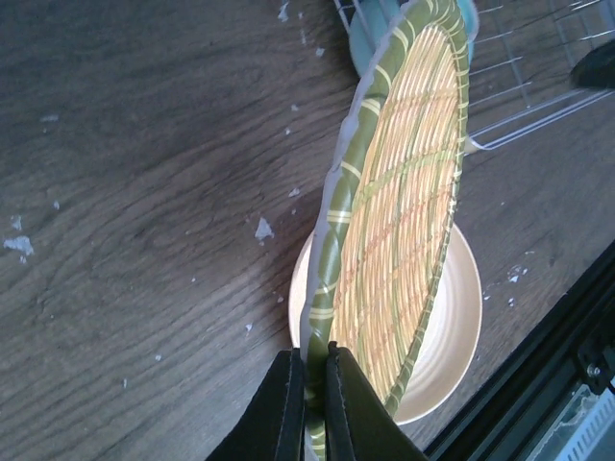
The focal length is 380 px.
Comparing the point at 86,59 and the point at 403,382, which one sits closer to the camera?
the point at 403,382

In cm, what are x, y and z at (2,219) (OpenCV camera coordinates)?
(-19.7, -0.9, 23.7)

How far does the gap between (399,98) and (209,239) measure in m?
0.206

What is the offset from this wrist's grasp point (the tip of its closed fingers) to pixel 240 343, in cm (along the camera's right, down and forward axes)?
(-5.6, 5.1, 19.8)

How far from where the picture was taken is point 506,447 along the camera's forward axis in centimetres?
39.6

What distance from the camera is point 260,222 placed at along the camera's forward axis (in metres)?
0.308

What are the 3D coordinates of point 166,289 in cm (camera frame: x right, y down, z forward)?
(-10.6, 4.1, 27.4)

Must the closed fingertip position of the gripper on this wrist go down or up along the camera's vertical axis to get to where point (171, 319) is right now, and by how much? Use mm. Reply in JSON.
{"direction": "down", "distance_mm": 28}

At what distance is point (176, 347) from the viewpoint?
27.3 centimetres

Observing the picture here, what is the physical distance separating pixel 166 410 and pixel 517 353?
1.206 feet

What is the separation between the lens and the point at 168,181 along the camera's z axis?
0.923 ft

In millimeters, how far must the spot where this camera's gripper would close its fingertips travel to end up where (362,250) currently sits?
49

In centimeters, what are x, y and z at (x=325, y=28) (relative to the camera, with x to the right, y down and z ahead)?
(1.3, -19.3, 35.1)

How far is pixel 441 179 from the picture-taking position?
195 mm

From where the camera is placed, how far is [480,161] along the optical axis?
0.420 meters

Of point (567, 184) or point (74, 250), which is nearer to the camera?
point (74, 250)

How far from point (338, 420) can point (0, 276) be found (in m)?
0.264

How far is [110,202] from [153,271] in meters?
0.057

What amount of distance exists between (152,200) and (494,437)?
1.335 ft

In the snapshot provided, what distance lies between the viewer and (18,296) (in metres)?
0.237

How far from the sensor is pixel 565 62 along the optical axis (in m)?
0.498

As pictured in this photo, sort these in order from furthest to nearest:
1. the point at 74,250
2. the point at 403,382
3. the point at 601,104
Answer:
the point at 601,104 → the point at 74,250 → the point at 403,382

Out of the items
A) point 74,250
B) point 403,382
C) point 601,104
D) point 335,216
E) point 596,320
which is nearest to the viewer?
point 335,216

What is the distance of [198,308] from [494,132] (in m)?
0.374

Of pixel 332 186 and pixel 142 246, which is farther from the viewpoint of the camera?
pixel 142 246

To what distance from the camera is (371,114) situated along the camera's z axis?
0.081 metres

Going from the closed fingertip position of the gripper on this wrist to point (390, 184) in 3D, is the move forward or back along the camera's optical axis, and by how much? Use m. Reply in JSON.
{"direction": "forward", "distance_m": 0.044}
